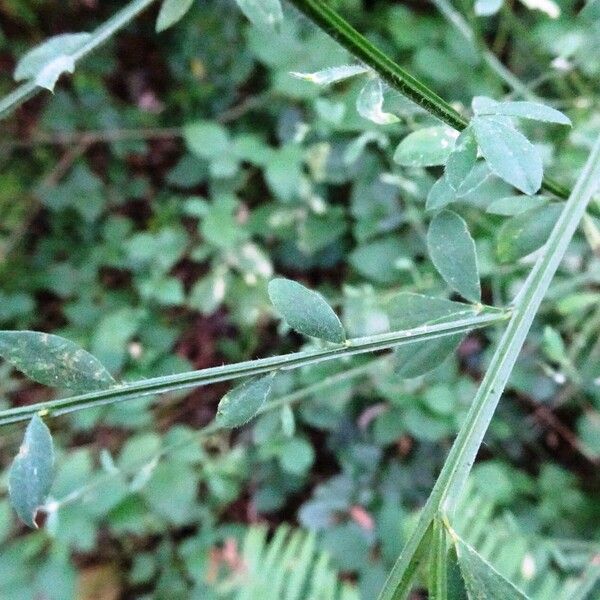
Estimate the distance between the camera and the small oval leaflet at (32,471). 12.0 centimetres.
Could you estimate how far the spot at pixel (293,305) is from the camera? 12.7 centimetres.
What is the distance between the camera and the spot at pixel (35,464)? 12.0 centimetres.
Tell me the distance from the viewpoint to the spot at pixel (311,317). 12.6 centimetres.
